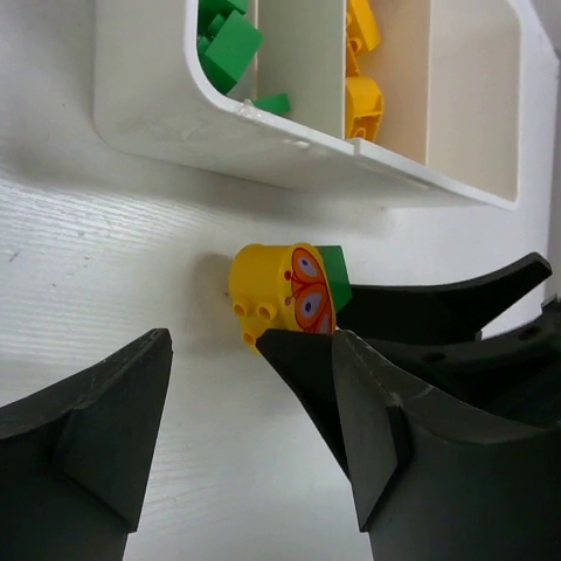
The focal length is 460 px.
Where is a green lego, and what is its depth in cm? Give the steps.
Position in the image: (333, 256)
Endpoints: (329, 247), (345, 303)
Size in pixels = sqrt((345 - 329)^2 + (303 - 247)^2) = 58 px
Actual size: about 3.2 cm
Depth = focal length * actual size / size in pixels = 460 * 3.2 / 58 = 25.4 cm
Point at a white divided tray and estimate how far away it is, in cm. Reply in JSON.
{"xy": [444, 63], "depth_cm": 34.7}
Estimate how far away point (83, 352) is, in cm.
19.8
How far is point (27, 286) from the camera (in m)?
0.181
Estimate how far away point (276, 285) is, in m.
0.205
